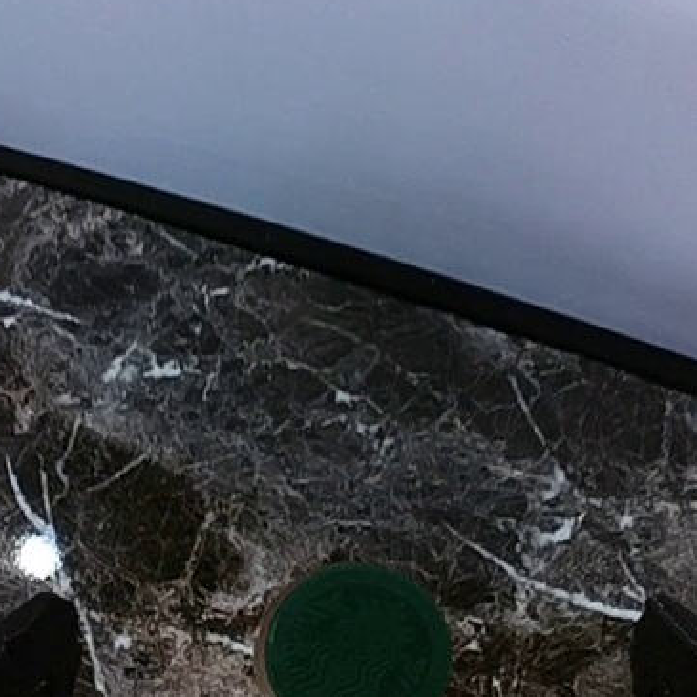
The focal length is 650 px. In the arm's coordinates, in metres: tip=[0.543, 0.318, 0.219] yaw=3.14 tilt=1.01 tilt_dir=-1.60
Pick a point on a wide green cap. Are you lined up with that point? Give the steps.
Wide green cap: at (359, 638)
Spot straight below the gripper: (347, 651)
Gap right in the picture ≈ 0.003 m
Gap up in the picture ≈ 0.003 m
Picture right, in the arm's axes = (cos(yaw), sin(yaw)) = (cos(3.14), sin(3.14)) = (-1.000, 0.002)
Picture up, in the arm's axes = (-sin(yaw), cos(yaw)) = (-0.002, -1.000)
Move = gap right * picture right + gap up * picture up = 0.003 * (-1.000, 0.002) + 0.003 * (-0.002, -1.000) = (-0.003, -0.003) m
New position = tip + move = (0.543, 0.318) + (-0.003, -0.003) = (0.540, 0.315) m
Distance to move = sqrt((-0.003)^2 + (-0.003)^2) = 0.004 m
Lined up (within 0.02 m)? 0.004 < 0.02, so yes
